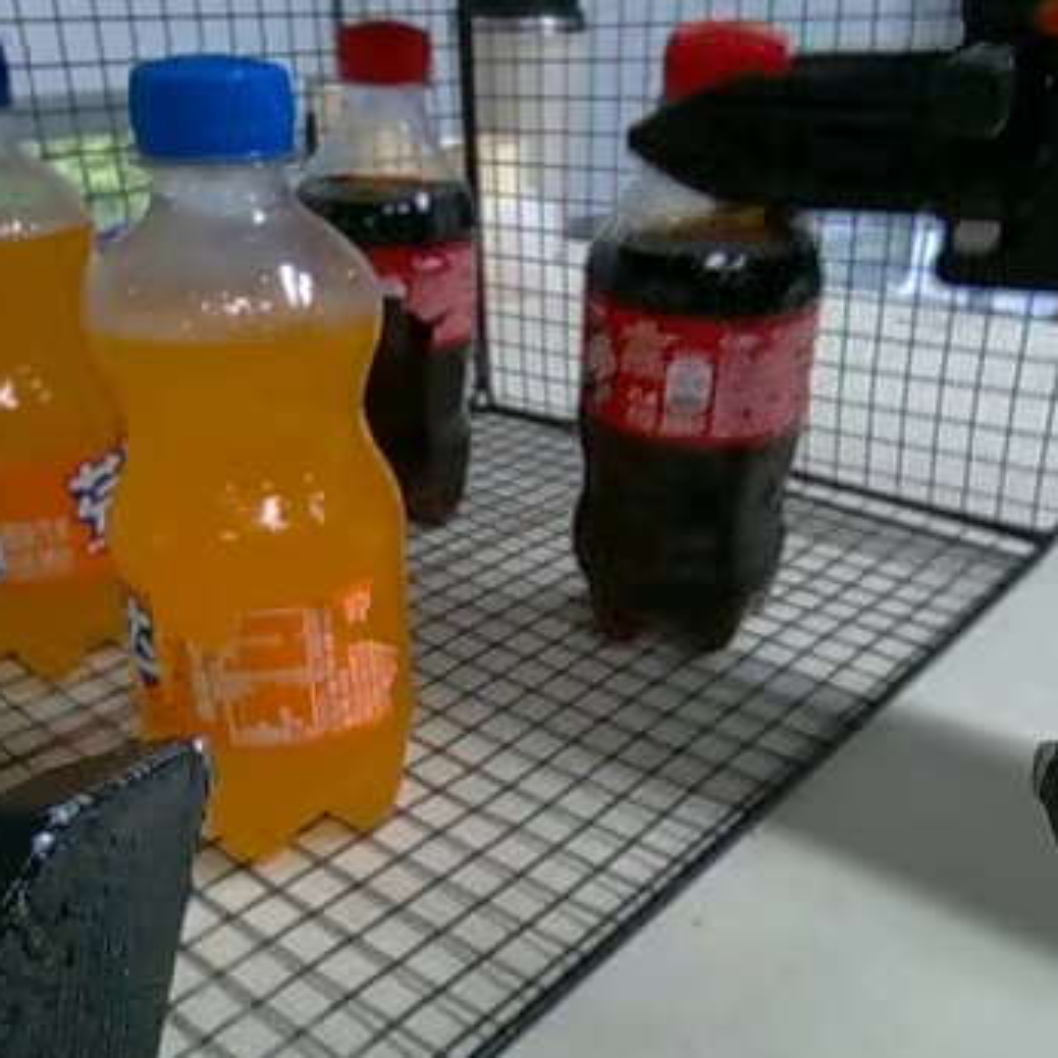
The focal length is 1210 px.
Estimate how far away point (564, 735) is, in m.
0.309
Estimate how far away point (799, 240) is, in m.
0.286
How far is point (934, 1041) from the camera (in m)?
0.223
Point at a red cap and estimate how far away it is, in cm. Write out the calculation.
Pixel: (380, 53)
Endpoints: (337, 53), (429, 53)
Size in pixels = 429 - 337 = 92 px
Physical size ≈ 2.7 cm
Depth = focal length * physical size / size in pixels = 1210 * 2.7 / 92 = 35.5 cm
